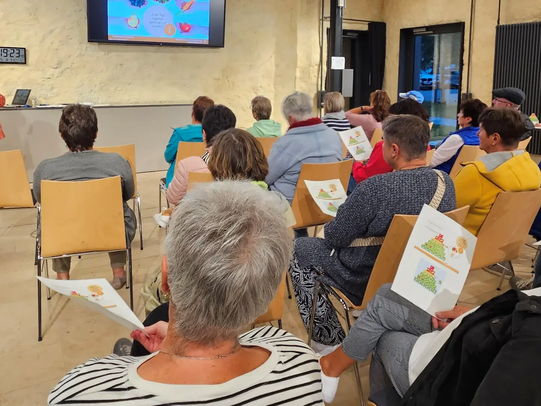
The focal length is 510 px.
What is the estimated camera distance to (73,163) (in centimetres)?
291

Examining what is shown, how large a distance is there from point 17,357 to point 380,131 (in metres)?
3.58

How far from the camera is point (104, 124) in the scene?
22.7 feet

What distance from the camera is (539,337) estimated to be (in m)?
1.05

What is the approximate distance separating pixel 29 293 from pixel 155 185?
3.28m

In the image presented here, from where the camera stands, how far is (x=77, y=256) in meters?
3.97

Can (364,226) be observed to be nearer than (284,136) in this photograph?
Yes

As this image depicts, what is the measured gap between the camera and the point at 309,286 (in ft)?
8.00

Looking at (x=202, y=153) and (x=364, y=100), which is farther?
(x=364, y=100)

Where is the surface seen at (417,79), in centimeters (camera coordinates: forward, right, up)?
(925, 272, 229)

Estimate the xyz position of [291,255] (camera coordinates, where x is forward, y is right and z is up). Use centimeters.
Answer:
(106, 4, -11)

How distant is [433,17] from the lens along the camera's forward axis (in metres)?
8.43

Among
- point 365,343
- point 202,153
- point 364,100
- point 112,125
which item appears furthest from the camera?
point 364,100

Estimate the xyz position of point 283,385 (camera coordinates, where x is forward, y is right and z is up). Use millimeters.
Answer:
(972, 26, -350)

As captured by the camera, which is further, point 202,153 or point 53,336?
point 202,153

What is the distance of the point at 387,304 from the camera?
1.74 meters

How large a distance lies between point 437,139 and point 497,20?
230cm

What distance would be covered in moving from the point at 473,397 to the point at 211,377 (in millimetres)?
655

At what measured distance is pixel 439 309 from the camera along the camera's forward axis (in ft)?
5.34

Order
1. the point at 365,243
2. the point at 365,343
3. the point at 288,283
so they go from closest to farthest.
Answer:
the point at 365,343 < the point at 365,243 < the point at 288,283

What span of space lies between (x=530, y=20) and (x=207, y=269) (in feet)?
24.5

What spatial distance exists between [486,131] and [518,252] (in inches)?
28.1

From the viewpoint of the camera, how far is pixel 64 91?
23.5 feet
